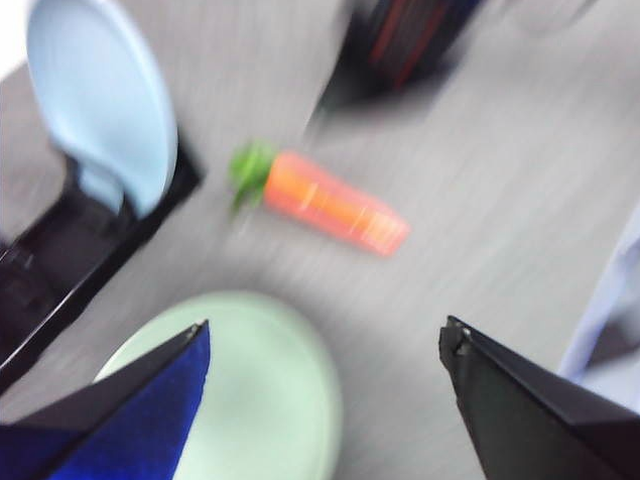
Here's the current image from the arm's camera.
**Question:** Work out how far the plate @ (250,392) is from the camera's viewpoint. Report lengths in centimetres.
**Answer:** 36.0

**Question:** Quick one: depth of the carrot @ (330,205)? Report lengths in centimetres.
**Answer:** 41.3

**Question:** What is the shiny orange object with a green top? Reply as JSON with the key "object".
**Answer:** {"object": "carrot"}

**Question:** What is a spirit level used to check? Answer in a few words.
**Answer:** Whether a surface is level

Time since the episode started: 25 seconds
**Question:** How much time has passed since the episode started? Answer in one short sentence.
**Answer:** 25 seconds have passed since the episode started.

**Question:** Range to the spot at pixel (39,70)? Report lengths in centimetres.
**Answer:** 44.4

**Question:** Need to know the nearer one: the spot at pixel (479,80) or the spot at pixel (328,428).
**Answer:** spot at pixel (328,428)

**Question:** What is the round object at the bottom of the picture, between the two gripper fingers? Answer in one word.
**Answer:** Plate

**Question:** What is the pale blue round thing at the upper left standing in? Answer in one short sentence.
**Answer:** It is standing in a black rack.

